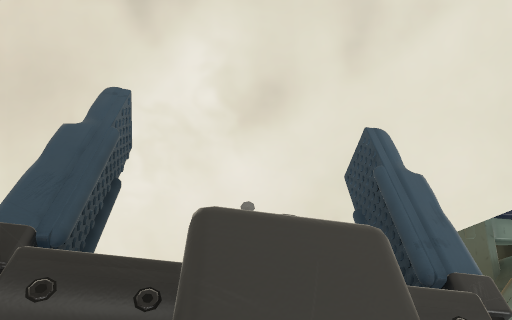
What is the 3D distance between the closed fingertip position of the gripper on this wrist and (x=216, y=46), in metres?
0.060

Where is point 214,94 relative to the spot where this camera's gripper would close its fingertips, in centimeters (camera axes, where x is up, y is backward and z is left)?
(2.7, -4.9, 1.9)

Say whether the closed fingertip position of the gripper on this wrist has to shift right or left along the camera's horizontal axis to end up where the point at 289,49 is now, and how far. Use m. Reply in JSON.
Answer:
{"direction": "right", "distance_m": 0.021}

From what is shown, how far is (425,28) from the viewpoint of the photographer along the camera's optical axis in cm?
18.7

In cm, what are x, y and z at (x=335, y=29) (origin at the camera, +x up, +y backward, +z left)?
(6.5, -18.6, -4.0)

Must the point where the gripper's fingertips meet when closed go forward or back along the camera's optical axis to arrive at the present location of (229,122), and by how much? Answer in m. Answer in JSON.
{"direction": "forward", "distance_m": 0.060}

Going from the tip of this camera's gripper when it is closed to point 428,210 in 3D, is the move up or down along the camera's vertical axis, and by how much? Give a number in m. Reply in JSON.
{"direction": "down", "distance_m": 0.026}

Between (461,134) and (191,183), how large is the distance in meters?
0.171

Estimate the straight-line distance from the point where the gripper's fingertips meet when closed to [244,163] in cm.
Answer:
7.9

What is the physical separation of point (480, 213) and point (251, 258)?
27.1 cm

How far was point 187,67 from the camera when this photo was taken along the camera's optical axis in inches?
7.75

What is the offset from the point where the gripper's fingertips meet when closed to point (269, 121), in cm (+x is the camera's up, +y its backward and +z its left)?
(1.3, -6.0, -1.2)

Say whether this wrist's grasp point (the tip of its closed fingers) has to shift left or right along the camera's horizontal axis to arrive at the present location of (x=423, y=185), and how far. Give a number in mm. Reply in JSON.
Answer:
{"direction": "right", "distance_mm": 61}

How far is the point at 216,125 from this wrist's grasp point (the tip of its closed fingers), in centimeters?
6.4

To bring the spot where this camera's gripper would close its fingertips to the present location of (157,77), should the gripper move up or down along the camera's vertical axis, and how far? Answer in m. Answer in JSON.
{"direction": "up", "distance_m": 0.035}

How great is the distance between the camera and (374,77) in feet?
0.663

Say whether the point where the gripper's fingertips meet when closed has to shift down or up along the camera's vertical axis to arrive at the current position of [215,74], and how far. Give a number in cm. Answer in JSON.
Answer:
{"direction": "up", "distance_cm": 3.6}

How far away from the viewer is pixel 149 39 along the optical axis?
0.616 ft

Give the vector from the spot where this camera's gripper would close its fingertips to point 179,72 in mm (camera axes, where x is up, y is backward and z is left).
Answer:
(37, -41, 37)

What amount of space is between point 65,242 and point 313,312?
74mm
